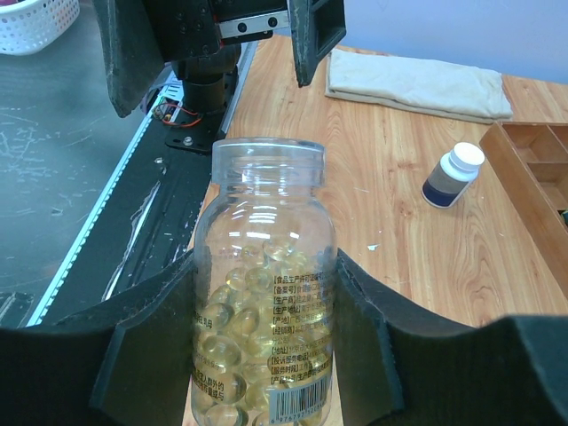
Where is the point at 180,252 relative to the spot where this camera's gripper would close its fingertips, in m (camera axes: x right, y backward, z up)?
(-0.113, -0.259, -0.030)

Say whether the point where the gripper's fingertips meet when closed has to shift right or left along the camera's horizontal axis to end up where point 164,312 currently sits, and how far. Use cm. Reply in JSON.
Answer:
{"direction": "left", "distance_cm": 2.5}

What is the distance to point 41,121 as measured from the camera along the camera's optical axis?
501 mm

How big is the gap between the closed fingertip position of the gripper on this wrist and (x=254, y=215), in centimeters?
4.8

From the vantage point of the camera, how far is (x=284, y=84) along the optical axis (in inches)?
24.43

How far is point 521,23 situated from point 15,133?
897 millimetres

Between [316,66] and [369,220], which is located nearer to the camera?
[316,66]

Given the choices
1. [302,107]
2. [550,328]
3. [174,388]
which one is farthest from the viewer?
[302,107]

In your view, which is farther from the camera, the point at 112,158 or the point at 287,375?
the point at 112,158

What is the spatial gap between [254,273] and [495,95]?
0.686 meters

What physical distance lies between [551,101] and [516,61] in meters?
0.115

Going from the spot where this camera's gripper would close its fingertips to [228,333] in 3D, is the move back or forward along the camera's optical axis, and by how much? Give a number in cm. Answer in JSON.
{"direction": "back", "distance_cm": 4.5}

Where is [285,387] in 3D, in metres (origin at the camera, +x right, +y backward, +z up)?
(0.001, -0.104, -0.053)

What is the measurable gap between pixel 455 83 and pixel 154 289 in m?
0.690

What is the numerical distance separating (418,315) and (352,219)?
390mm

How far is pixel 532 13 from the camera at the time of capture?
649mm

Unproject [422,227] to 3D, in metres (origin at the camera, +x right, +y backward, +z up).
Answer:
(0.190, -0.466, -0.023)

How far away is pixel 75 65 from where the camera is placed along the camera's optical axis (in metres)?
0.584

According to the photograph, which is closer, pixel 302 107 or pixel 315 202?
pixel 315 202

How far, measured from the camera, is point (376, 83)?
23.84 inches

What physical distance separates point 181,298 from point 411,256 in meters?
0.386

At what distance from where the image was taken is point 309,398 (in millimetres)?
108

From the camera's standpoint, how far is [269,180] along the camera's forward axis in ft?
0.339

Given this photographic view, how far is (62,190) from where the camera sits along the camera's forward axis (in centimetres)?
43.6

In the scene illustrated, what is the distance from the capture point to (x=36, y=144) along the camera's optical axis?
475mm

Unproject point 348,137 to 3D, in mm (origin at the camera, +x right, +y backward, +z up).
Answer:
(108, -556, 119)

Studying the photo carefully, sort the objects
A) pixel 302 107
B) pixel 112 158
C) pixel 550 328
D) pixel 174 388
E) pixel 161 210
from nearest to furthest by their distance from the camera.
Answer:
pixel 550 328, pixel 174 388, pixel 161 210, pixel 112 158, pixel 302 107
